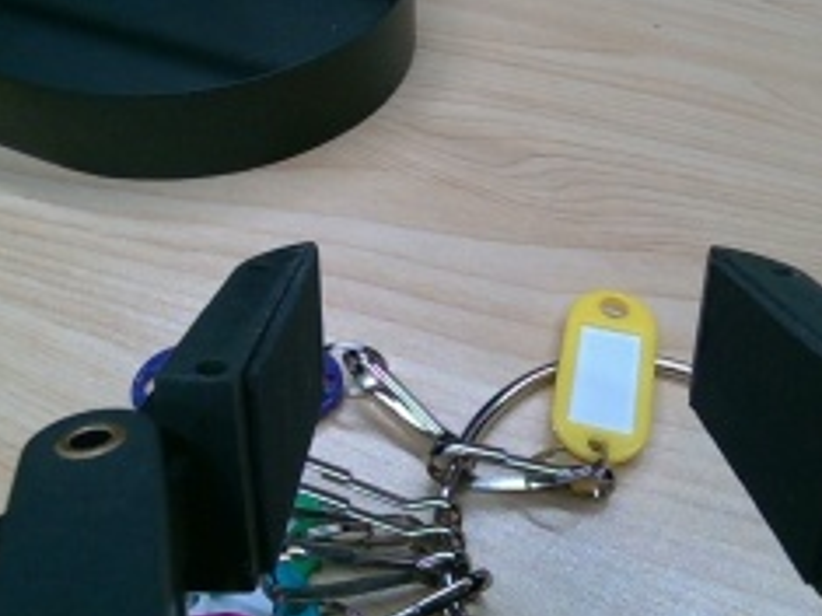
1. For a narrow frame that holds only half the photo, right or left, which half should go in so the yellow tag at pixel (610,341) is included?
right
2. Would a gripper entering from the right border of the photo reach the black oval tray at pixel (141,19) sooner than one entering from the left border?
no
